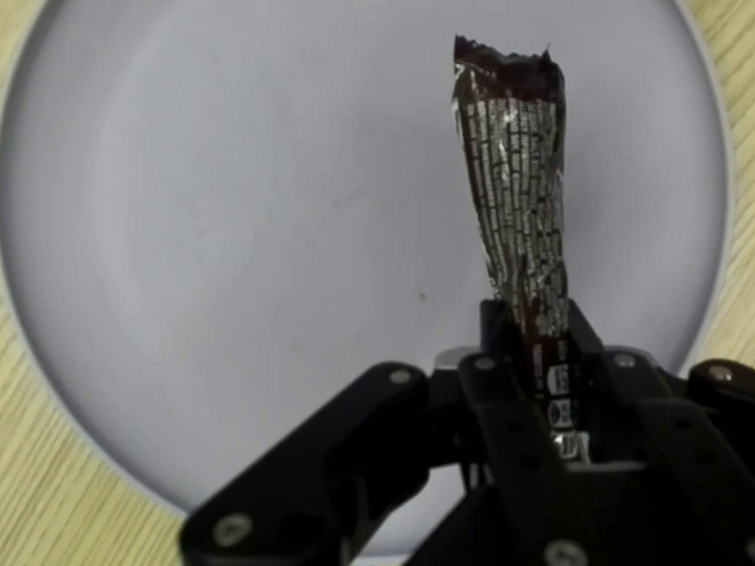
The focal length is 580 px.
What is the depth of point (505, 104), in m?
0.15
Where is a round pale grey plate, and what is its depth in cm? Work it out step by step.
Position in the image: (237, 222)
Edges: (1, 255), (723, 255)
Size in pixels = 723 - 1 = 722 px
Physical size: about 26.8 cm
Depth = focal length * physical size / size in pixels = 580 * 26.8 / 722 = 21.5 cm
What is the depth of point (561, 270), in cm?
15.3
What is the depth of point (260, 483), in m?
0.09
